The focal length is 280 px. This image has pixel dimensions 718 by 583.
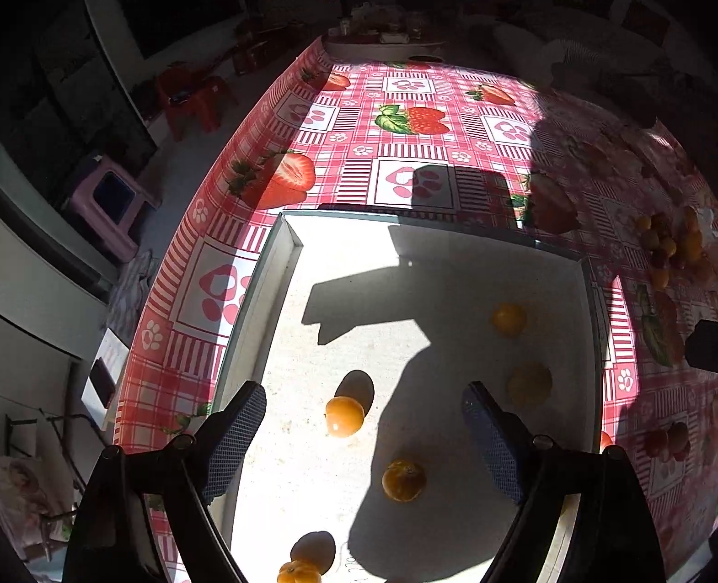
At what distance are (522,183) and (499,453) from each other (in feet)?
0.794

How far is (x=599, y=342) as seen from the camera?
4.59 inches

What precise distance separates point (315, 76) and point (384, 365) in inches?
16.10

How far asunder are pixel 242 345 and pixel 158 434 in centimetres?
8.3

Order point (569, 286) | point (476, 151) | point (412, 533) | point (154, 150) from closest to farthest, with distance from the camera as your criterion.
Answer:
point (412, 533)
point (569, 286)
point (476, 151)
point (154, 150)

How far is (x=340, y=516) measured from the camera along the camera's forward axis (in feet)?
0.383

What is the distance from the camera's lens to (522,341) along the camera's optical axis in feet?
0.503

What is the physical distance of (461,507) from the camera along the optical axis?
0.112m

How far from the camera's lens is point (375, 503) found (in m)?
0.119

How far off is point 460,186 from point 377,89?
0.751ft

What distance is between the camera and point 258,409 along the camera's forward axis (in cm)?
9.9

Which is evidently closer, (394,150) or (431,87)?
(394,150)

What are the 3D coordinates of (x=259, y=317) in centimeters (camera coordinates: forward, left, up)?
(16.5, 6.1, -1.6)

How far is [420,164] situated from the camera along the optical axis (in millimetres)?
237

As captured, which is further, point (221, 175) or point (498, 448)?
point (221, 175)

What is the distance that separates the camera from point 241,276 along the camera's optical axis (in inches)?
7.48

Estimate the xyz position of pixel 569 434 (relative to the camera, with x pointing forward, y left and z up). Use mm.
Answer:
(118, -127, -84)

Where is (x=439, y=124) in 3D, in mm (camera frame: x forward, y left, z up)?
(272, -90, 191)

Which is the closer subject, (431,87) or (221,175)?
(221,175)

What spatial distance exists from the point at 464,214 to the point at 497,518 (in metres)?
0.214

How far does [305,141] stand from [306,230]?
0.142 meters

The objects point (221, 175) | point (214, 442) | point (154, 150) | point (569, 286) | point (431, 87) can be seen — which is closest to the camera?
point (214, 442)

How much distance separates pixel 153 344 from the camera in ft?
0.438
